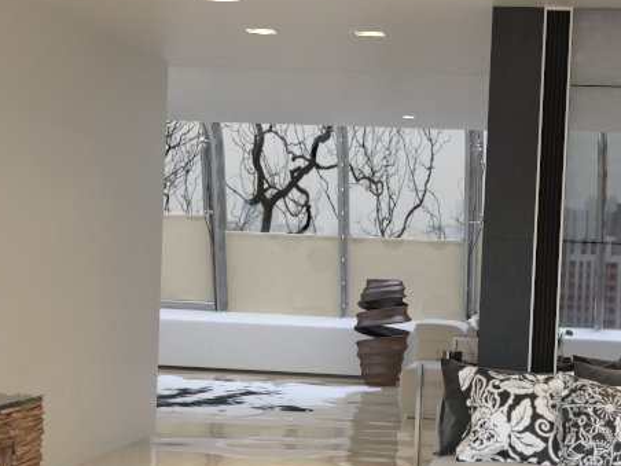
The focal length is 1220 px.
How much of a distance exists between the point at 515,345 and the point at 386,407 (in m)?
5.24

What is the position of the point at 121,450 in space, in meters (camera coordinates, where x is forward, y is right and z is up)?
(8.86, -1.35, -1.57)

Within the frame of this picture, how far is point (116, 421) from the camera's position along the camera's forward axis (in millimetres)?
8898

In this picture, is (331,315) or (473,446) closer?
(473,446)

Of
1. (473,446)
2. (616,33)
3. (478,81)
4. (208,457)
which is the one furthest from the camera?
(478,81)

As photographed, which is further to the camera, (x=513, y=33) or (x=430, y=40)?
(x=430, y=40)

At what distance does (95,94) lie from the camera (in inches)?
329

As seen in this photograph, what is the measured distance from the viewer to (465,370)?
6.31 metres

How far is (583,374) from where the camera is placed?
6.43 m

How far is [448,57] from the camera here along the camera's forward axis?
8.67 m

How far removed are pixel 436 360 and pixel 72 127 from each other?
281 centimetres

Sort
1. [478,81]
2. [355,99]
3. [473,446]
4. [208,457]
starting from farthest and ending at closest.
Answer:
[355,99] > [478,81] > [208,457] > [473,446]

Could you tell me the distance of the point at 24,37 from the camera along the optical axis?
23.9 feet

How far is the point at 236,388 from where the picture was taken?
1316cm

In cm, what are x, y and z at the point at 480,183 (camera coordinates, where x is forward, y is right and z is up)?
(1423, 199, 58)

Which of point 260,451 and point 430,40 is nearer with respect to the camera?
point 430,40

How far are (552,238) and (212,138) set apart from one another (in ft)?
27.6

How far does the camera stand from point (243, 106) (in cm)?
1219

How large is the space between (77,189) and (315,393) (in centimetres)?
539

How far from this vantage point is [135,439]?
30.5 ft

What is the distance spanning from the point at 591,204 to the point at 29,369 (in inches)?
136

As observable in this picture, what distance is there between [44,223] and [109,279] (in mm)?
1172

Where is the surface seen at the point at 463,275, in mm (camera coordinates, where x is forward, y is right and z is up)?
(14818, 1875, -519)
